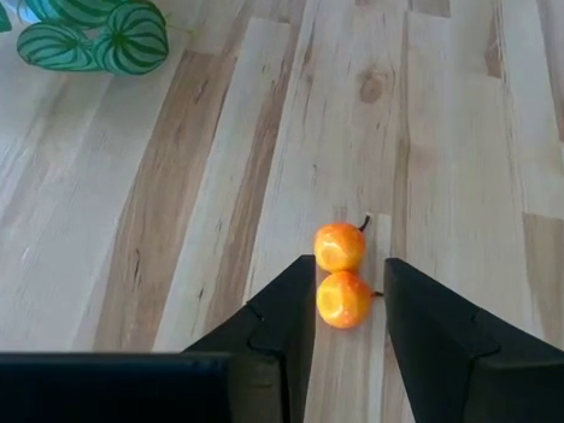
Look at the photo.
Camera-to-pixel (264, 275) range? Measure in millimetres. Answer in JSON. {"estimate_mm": 243}
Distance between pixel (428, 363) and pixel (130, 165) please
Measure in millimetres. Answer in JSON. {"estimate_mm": 248}
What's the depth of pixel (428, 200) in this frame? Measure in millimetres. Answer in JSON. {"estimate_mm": 267}
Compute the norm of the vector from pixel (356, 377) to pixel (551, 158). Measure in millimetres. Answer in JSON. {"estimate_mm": 224}
